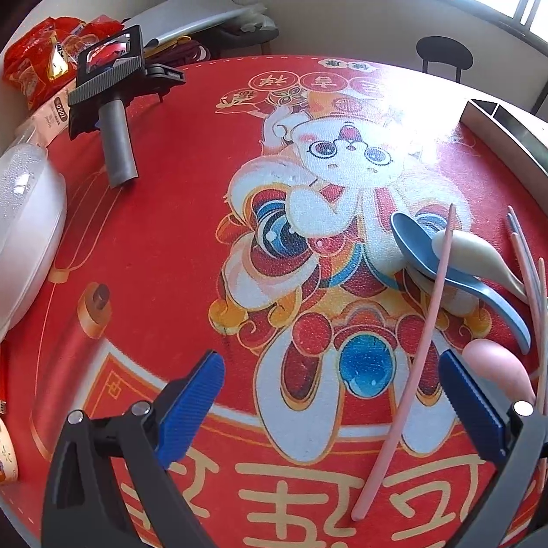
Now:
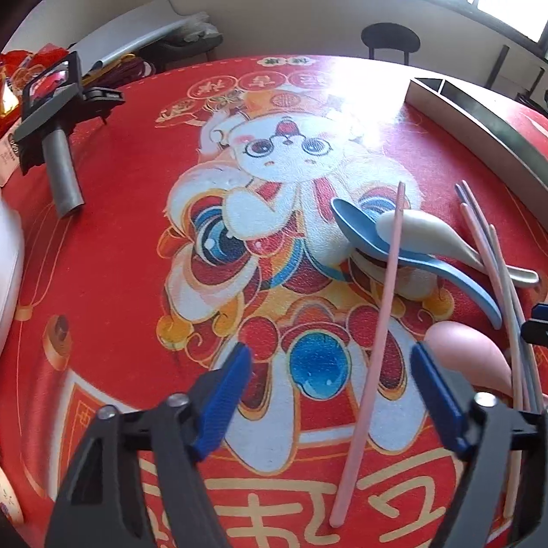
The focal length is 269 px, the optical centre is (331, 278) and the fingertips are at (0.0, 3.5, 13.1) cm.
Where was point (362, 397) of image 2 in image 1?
[401, 400]
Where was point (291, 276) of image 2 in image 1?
[349, 279]
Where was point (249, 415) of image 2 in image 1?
[293, 406]
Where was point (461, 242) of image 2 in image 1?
[505, 267]
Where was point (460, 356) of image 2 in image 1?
[493, 372]
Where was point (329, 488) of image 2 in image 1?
[357, 482]
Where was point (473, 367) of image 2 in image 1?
[505, 383]
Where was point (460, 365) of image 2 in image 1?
[494, 379]
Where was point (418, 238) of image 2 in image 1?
[466, 258]
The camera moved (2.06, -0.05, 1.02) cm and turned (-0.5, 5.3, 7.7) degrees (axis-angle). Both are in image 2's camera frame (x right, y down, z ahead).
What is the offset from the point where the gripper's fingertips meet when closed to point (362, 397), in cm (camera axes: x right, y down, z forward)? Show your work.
Same point in image 1: (401, 400)
Lens distortion: too large to triangulate
Depth by eye ≈ 14.0 cm
Right of the camera ≈ 1.7 cm
Down from the camera ≈ 6.7 cm
From the fingertips = (right, down, depth) - fingertips = (1.7, 6.7, 14.0) - (0.0, 3.5, 13.1) = (1.7, 3.2, 0.9) cm
If I closed now, would that point be between the fingertips? no
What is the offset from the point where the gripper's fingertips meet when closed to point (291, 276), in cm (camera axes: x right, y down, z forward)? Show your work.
Same point in image 1: (349, 279)
Lens distortion: small
With the camera's turn undone = (349, 279) rotated by (0.5, -5.3, -7.7) degrees = (324, 276)
Disparity in x = 324 - 291 = 33 px
Pixels from centre = 324 - 331 = -7 px
Depth = (focal length * move right - pixels from centre * move ahead) / disparity = (269 * 2.06 - (-7) * 1.02) / 33 = (554.14 - (-7.14)) / 33 = 561.28 / 33 = 17.0 cm
Right of the camera = (x - centre x) * depth / focal length = (291 - 331) * 17.0 / 269 = -2.5 cm
Down from the camera = (y - centre y) * depth / focal length = (276 - 278) * 17.0 / 269 = -0.1 cm
From the fingertips = (right, down, depth) - fingertips = (-2.5, -0.1, 17.0) - (0.0, 3.5, 13.1) = (-2.5, -3.6, 3.9) cm
If I closed now, would that point be between the fingertips? no
